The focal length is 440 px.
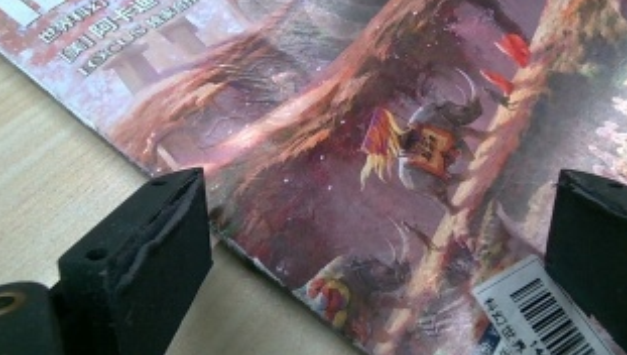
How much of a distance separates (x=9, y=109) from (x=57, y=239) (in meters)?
0.04

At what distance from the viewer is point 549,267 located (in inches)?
3.91

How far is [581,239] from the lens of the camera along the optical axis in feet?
0.26

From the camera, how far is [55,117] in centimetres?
12.5

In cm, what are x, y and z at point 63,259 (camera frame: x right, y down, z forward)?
(-3.3, 1.1, 6.1)

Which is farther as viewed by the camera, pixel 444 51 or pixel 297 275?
pixel 444 51

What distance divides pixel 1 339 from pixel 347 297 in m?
0.06

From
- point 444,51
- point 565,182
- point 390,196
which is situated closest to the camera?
point 565,182

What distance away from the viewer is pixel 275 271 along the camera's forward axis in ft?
0.33

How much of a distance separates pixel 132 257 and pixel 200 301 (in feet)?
0.13

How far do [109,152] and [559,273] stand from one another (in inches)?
4.53

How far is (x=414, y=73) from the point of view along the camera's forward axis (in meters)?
0.13

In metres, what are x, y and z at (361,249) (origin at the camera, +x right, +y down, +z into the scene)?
(0.011, 0.017, 0.102)

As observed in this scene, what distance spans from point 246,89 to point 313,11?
0.120 feet

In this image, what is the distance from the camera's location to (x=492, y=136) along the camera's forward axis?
0.12 metres

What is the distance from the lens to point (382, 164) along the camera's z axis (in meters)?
0.11

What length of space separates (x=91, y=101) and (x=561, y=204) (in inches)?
4.76

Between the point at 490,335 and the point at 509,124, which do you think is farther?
the point at 509,124

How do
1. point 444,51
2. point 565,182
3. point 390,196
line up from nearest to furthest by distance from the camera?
point 565,182, point 390,196, point 444,51

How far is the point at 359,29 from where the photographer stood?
134 millimetres

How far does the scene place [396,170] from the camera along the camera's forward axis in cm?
11.2

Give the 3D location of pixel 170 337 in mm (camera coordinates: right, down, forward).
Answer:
(-24, 27, 76)
